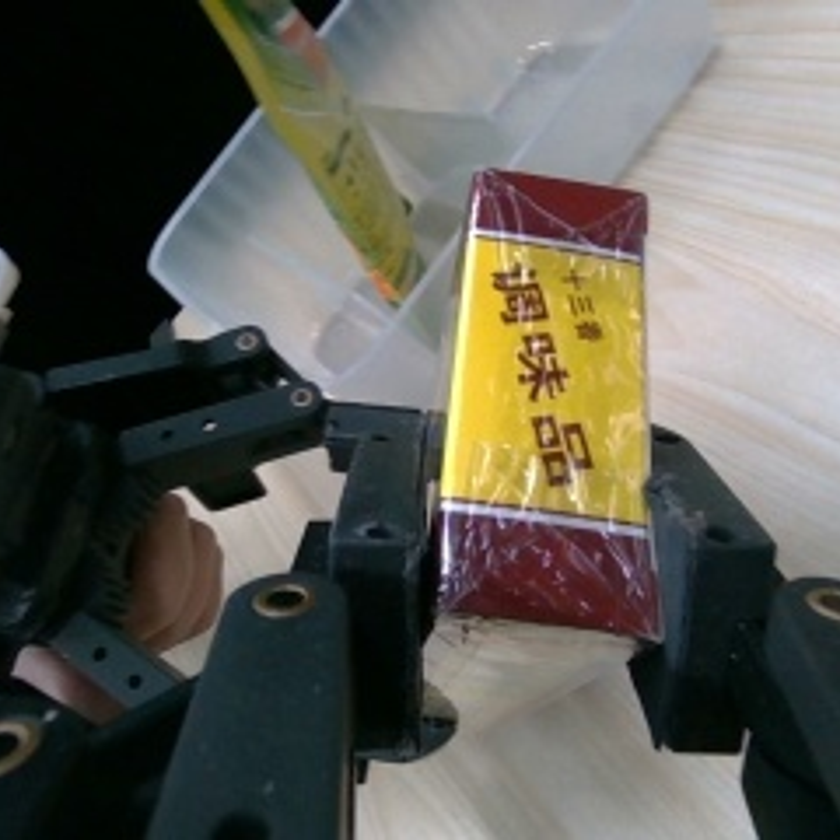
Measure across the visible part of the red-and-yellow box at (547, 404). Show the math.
Physical size: about 2.3 cm
Edge pixels: (449, 408), (645, 401)
Size in pixels = sqrt((645 - 449)^2 + (408 - 401)^2) = 196 px
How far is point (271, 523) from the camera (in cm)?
34.7
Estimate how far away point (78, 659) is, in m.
0.16
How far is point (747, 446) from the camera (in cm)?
21.6
